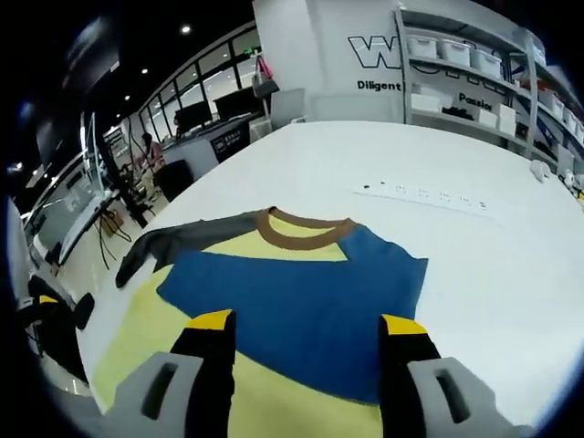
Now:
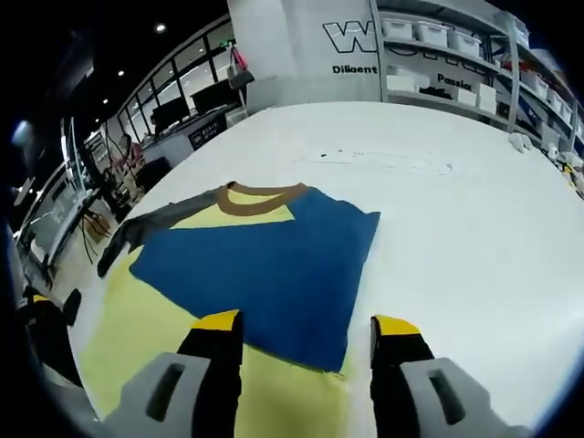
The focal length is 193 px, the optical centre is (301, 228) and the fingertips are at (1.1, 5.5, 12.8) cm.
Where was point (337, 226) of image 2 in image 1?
[389, 271]
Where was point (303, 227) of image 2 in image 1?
[355, 269]
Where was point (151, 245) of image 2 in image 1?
[182, 265]
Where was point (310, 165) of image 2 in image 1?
[353, 197]
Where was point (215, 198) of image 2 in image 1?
[255, 223]
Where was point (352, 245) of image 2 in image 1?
[404, 292]
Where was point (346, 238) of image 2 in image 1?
[397, 285]
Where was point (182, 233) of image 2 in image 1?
[218, 258]
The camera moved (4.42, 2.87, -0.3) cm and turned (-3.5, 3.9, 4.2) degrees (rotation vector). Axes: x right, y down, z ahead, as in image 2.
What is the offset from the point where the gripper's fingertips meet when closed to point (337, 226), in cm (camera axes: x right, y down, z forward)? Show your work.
Match in image 1: (389, 271)
Lens distortion: too large to triangulate
Depth ~ 19.2 cm
Right of the camera = (x - centre x) * depth / focal length = (337 - 301) * 19.2 / 193 = 3.6 cm
Down from the camera = (y - centre y) * depth / focal length = (226 - 228) * 19.2 / 193 = -0.2 cm
Offset = (right, down, depth) - fingertips = (3.6, -0.2, 19.2) - (1.1, 5.5, 12.8) = (2.5, -5.7, 6.4) cm
Between the fingers? no
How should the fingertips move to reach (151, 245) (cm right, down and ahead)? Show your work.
Match in image 1: (182, 265)
Lens distortion: too large to triangulate
Depth ~ 23.1 cm
Right of the camera ~ -23.2 cm
Down from the camera ~ 2.6 cm
Offset = (right, down, depth) - fingertips = (-23.2, 2.6, 23.1) - (1.1, 5.5, 12.8) = (-24.3, -2.9, 10.3) cm
Between the fingers? no
